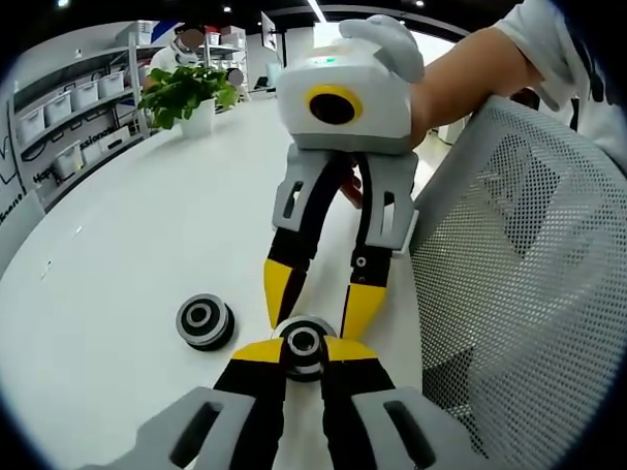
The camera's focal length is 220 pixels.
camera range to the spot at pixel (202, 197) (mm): 293
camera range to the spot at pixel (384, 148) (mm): 117
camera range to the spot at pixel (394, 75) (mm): 82
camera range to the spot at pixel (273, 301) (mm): 137
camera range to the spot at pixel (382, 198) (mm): 122
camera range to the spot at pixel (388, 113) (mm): 91
